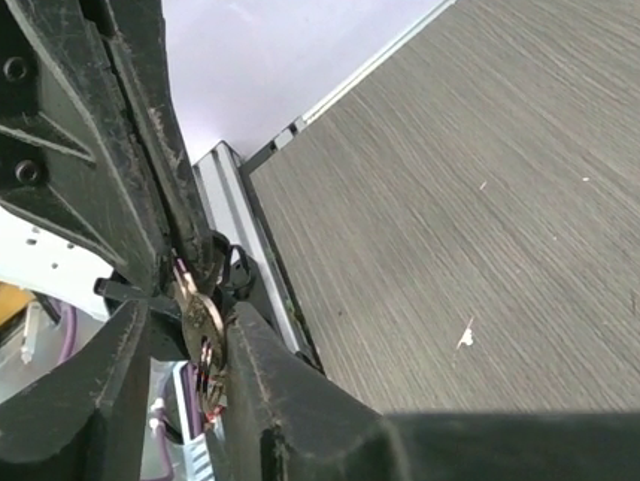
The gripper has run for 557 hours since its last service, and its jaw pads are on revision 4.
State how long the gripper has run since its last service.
The gripper has run for 557 hours since its last service.
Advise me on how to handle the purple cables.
Move them gently, without pulling or snagging.
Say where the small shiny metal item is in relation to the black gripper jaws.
Between the jaws
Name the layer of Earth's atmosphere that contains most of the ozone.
Most of the ozone is in the stratosphere.
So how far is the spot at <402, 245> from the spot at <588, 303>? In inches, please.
5.7 inches
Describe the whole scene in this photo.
Black gripper jaws hold a small shiny metal item on the left side of the view. Beyond them is a grey-brown streaked surface with a few pale specks, next to a metal edge and a pale panel. Purple cables and other parts show at the lower left.
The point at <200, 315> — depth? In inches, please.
5.5 inches
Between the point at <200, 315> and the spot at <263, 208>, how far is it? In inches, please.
20.3 inches
